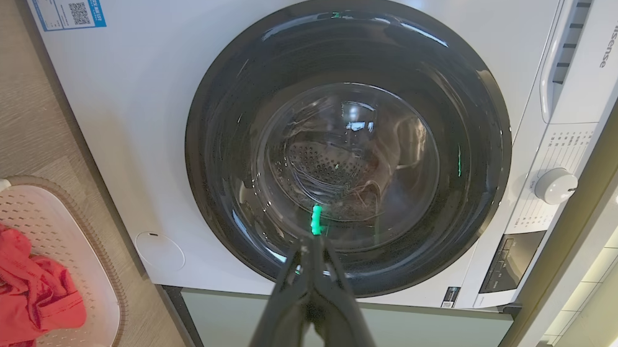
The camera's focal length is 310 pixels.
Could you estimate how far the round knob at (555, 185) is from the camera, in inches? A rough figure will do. 17
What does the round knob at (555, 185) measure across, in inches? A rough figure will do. 2
